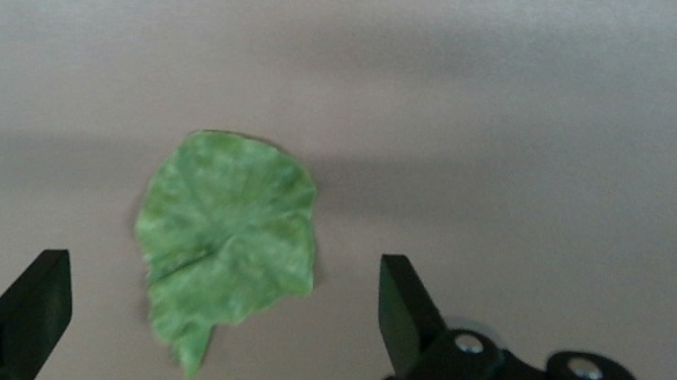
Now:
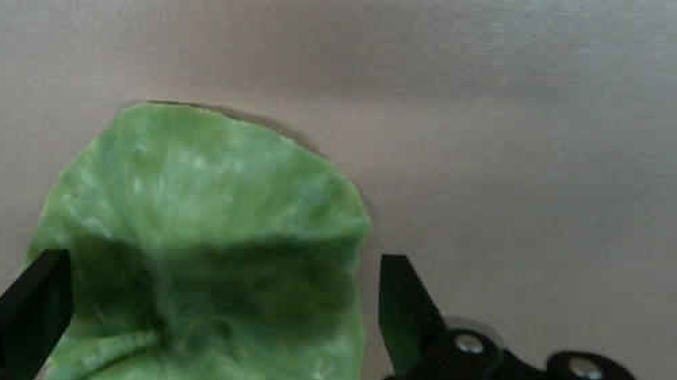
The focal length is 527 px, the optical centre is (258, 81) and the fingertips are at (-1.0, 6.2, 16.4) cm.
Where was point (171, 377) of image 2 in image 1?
[216, 269]
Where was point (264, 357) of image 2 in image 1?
[262, 259]
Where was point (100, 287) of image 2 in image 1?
[179, 226]
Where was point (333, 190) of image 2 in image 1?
[297, 174]
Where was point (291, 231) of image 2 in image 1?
[276, 195]
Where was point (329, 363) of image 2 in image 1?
[296, 261]
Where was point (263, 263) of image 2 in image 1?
[261, 211]
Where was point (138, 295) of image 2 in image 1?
[198, 229]
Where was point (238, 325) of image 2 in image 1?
[249, 243]
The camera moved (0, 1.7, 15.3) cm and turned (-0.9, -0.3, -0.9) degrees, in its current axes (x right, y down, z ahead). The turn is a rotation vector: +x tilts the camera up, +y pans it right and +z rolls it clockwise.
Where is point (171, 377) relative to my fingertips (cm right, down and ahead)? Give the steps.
Same point in image 1: (216, 269)
Lens distortion: small
With the camera's turn undone = (216, 269) rotated by (0.9, 0.3, 0.9) degrees = (216, 259)
Shift in y = 259 − 377 = -118 px
Pixels from centre = 259 − 81 = 178 px
Depth = (focal length × move down − pixels from centre × move ahead) ÷ shift = (527 × 1.7 − 178 × 15.3) ÷ (-118) = (895.9 − 2723.4) ÷ (-118) = -1827.5 ÷ (-118) = 15.5 cm
Right of the camera ≈ -2.6 cm
Down from the camera ≈ 8.9 cm
From the fingertips = (right, down, depth) − fingertips = (-2.6, 8.9, 15.5) − (-1.0, 6.2, 16.4) = (-1.6, 2.7, -0.9) cm
Between the fingers? no
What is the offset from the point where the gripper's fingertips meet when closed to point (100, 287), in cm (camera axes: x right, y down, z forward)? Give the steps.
Same point in image 1: (179, 226)
Lens distortion: small
With the camera's turn undone = (179, 226) rotated by (0.9, 0.3, 0.9) degrees = (180, 216)
Shift in x = 180 − 100 = 80 px
Pixels from centre = 180 − 258 = -78 px
Depth = (focal length × move right − pixels from centre × move ahead) ÷ shift = (527 × 0 − (-78) × 15.3) ÷ 80 = (0 − (-1193.4)) ÷ 80 = 1193.4 ÷ 80 = 14.9 cm
Right of the camera = (x − centre x) × depth ÷ focal length = (100 − 258) × 14.9 ÷ 527 = -4.5 cm
Down from the camera = (y − centre y) × depth ÷ focal length = (287 − 81) × 14.9 ÷ 527 = 5.8 cm
From the fingertips = (right, down, depth) − fingertips = (-4.5, 5.8, 14.9) − (-1.0, 6.2, 16.4) = (-3.5, -0.4, -1.5) cm
Between the fingers? maybe
